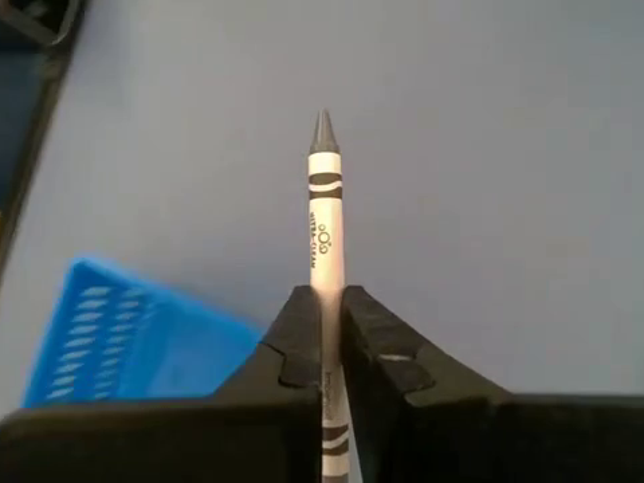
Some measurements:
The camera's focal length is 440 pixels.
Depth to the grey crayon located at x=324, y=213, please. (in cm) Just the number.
9.9

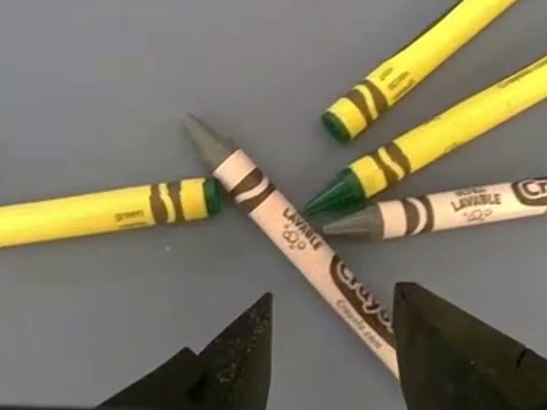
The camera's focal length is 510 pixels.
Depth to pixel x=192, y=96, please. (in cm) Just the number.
11.4

